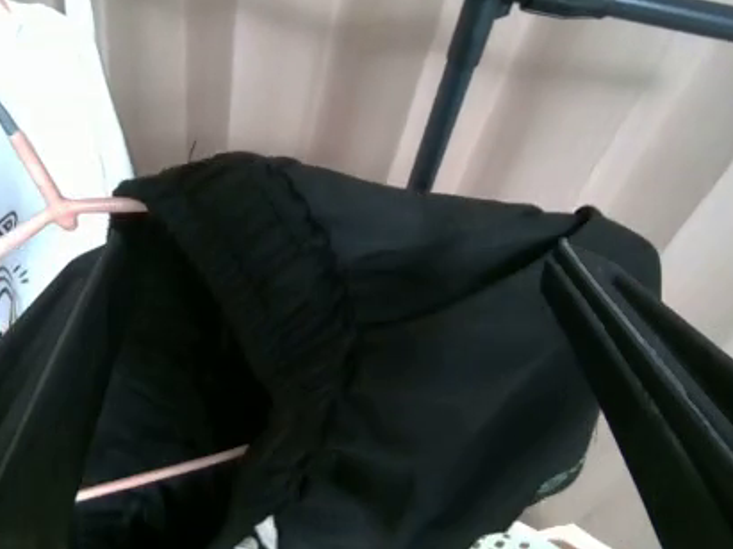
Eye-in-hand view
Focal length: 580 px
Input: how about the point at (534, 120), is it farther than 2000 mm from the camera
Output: no
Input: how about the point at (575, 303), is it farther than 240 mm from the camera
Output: no
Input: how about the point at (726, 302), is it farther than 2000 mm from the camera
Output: no
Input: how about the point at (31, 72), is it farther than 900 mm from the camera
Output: no
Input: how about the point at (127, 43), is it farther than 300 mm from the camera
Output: yes
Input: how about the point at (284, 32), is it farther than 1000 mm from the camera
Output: no
